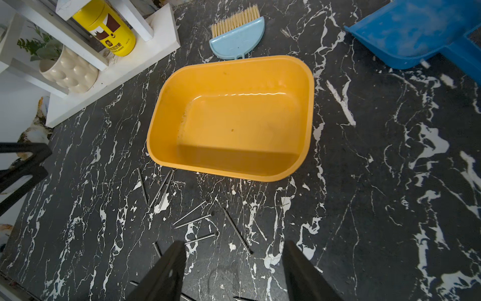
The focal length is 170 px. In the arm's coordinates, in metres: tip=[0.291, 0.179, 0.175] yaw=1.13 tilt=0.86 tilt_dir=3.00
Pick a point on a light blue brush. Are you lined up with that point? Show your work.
Light blue brush: at (238, 33)
Spot straight below the gripper: (271, 230)
Offset right in the picture ≈ -0.045 m
Offset up in the picture ≈ 0.365 m
Picture right, in the arm's axes = (cos(yaw), sin(yaw)) = (cos(1.13), sin(1.13)) = (0.427, 0.904)
Picture up, in the arm's axes = (-sin(yaw), cos(yaw)) = (-0.904, 0.427)
Move = offset right × picture right + offset up × picture up = -0.045 × (0.427, 0.904) + 0.365 × (-0.904, 0.427) = (-0.349, 0.115) m
Goal = tip + move = (0.291, 0.179) + (-0.349, 0.115) = (-0.058, 0.294) m
Distance to move = √((-0.349)² + 0.115²) = 0.367 m
Lined up (within 0.02 m)? 0.367 ≥ 0.02, so no
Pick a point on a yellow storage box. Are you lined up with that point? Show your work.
Yellow storage box: at (231, 123)
Spot straight below the gripper: (271, 230)
Offset right in the picture ≈ -0.059 m
Offset up in the picture ≈ 0.166 m
Picture right, in the arm's axes = (cos(yaw), sin(yaw)) = (cos(1.13), sin(1.13)) = (0.427, 0.904)
Picture up, in the arm's axes = (-sin(yaw), cos(yaw)) = (-0.904, 0.427)
Move = offset right × picture right + offset up × picture up = -0.059 × (0.427, 0.904) + 0.166 × (-0.904, 0.427) = (-0.175, 0.018) m
Goal = tip + move = (0.291, 0.179) + (-0.175, 0.018) = (0.116, 0.197) m
Distance to move = √((-0.175)² + 0.018²) = 0.176 m
Lined up (within 0.02 m)? 0.176 ≥ 0.02, so no
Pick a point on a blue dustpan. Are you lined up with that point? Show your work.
Blue dustpan: at (413, 29)
Spot straight below the gripper: (271, 230)
Offset right in the picture ≈ 0.224 m
Offset up in the picture ≈ 0.259 m
Picture right, in the arm's axes = (cos(yaw), sin(yaw)) = (cos(1.13), sin(1.13)) = (0.427, 0.904)
Picture up, in the arm's axes = (-sin(yaw), cos(yaw)) = (-0.904, 0.427)
Move = offset right × picture right + offset up × picture up = 0.224 × (0.427, 0.904) + 0.259 × (-0.904, 0.427) = (-0.138, 0.313) m
Goal = tip + move = (0.291, 0.179) + (-0.138, 0.313) = (0.153, 0.492) m
Distance to move = √((-0.138)² + 0.313²) = 0.342 m
Lined up (within 0.02 m)? 0.342 ≥ 0.02, so no
